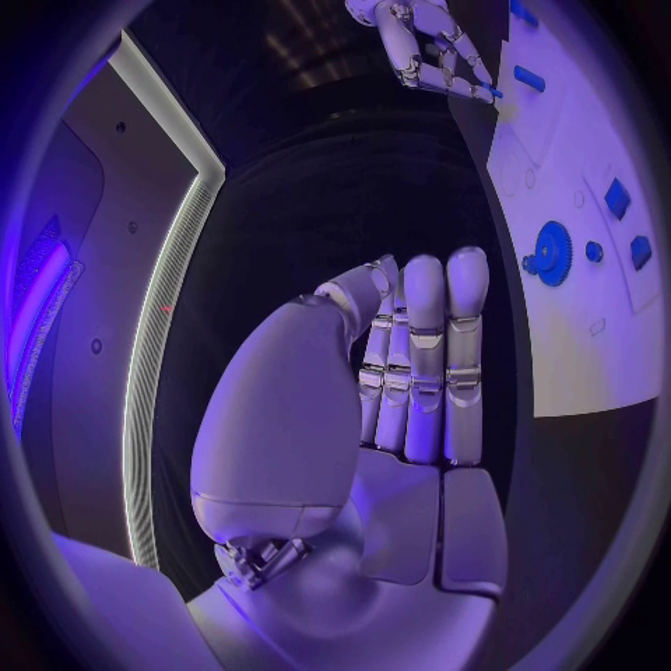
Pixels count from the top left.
<question>How far is the surface at (257, 132) located from the surface at (288, 269)? Use mm.</question>
<answer>The distance is about 1253 millimetres.</answer>
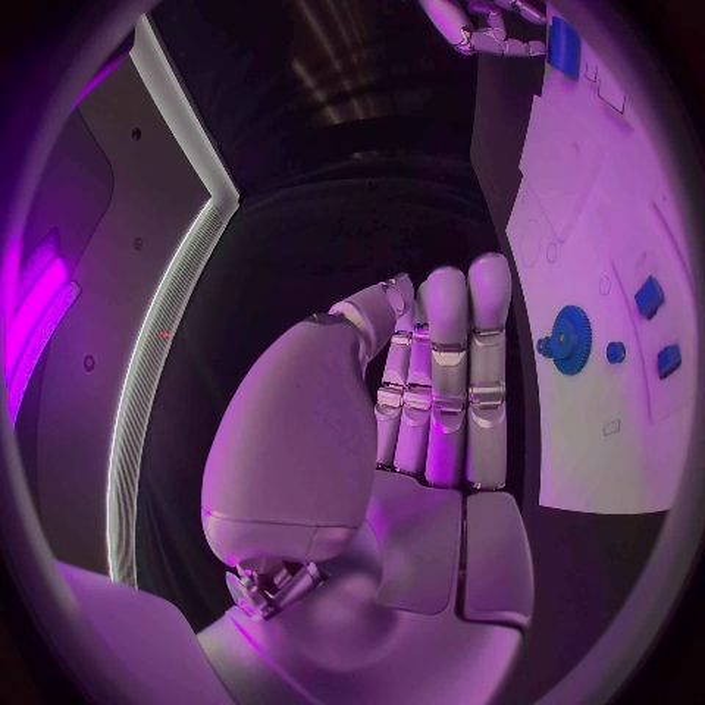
<question>How far is the surface at (193, 473) located from the surface at (501, 181)? Use mm.</question>
<answer>The distance is about 1236 millimetres.</answer>
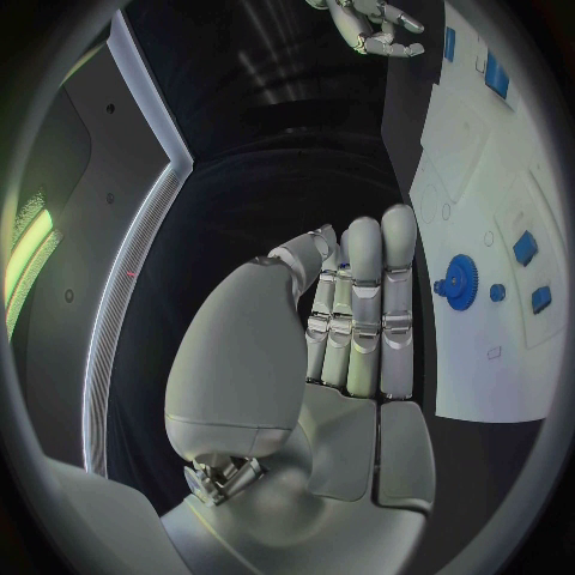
<question>How far is the surface at (280, 209) located from the surface at (307, 171)? Use mm.</question>
<answer>The distance is about 267 millimetres.</answer>
